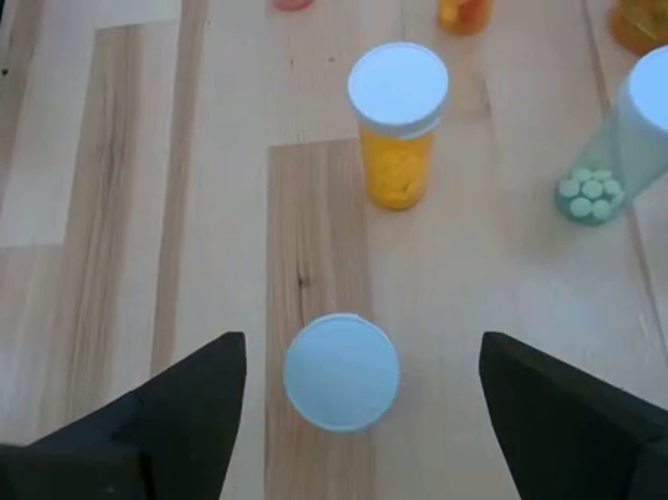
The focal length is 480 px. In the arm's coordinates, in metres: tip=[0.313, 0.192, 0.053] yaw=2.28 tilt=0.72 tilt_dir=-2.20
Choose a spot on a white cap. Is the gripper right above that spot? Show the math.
White cap: pixel (398, 79)
Going straight down, the gripper lands at: (375, 375)
Gap right in the picture ≈ 0.014 m
Gap up in the picture ≈ 0.070 m
Picture right, in the arm's axes = (cos(yaw), sin(yaw)) = (cos(2.28), sin(2.28)) = (-0.651, 0.759)
Picture up, in the arm's axes = (-sin(yaw), cos(yaw)) = (-0.759, -0.651)
Move = gap right * picture right + gap up * picture up = 0.014 * (-0.651, 0.759) + 0.070 * (-0.759, -0.651) = (-0.062, -0.035) m
Target = tip + move = (0.313, 0.192) + (-0.062, -0.035) = (0.251, 0.157) m
Distance to move = sqrt((-0.062)^2 + (-0.035)^2) = 0.071 m
Lined up (within 0.02 m)? 0.071 >= 0.02, so no
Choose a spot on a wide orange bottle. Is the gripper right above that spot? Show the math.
Wide orange bottle: pixel (652, 24)
Going straight down, the gripper lands at: (375, 375)
Gap right in the picture ≈ 0.108 m
Gap up in the picture ≈ 0.123 m
Picture right, in the arm's axes = (cos(yaw), sin(yaw)) = (cos(2.28), sin(2.28)) = (-0.651, 0.759)
Picture up, in the arm's axes = (-sin(yaw), cos(yaw)) = (-0.759, -0.651)
Move = gap right * picture right + gap up * picture up = 0.108 * (-0.651, 0.759) + 0.123 * (-0.759, -0.651) = (-0.164, 0.002) m
Target = tip + move = (0.313, 0.192) + (-0.164, 0.002) = (0.149, 0.194) m
Distance to move = sqrt((-0.164)^2 + 0.002^2) = 0.164 m
Lined up (within 0.02 m)? 0.164 >= 0.02, so no
